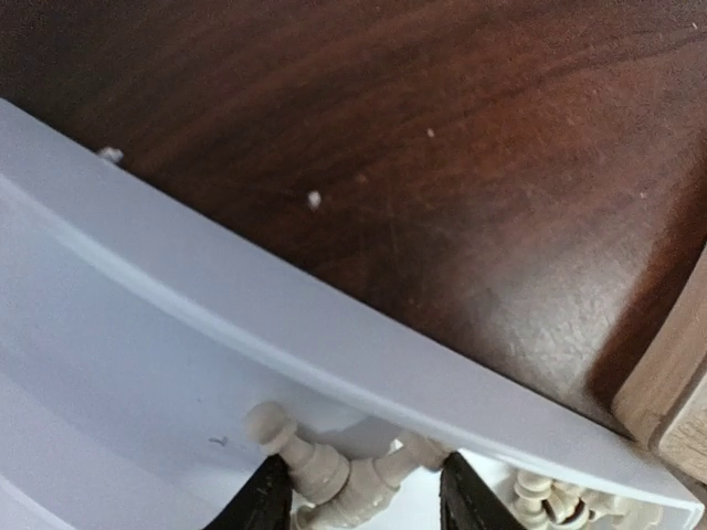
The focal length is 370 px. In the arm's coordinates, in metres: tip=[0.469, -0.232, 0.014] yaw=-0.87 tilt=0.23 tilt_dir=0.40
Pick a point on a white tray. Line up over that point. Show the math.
White tray: at (150, 325)
Spot straight below the gripper: (367, 468)
Gap right in the image ≈ -0.054 m
Gap up in the image ≈ 0.042 m
Image right, in the arm's axes = (cos(yaw), sin(yaw)) = (cos(-0.87), sin(-0.87)) = (0.645, -0.764)
Image up, in the arm's axes = (-sin(yaw), cos(yaw)) = (0.764, 0.645)
Move = gap right * image right + gap up * image up = -0.054 * (0.645, -0.764) + 0.042 * (0.764, 0.645) = (-0.003, 0.068) m
Target = tip + move = (0.469, -0.232) + (-0.003, 0.068) = (0.466, -0.164) m
Length of the move = sqrt((-0.003)^2 + 0.068^2) = 0.068 m
Lined up before moving (within 0.02 m)? 0.068 >= 0.02, so no
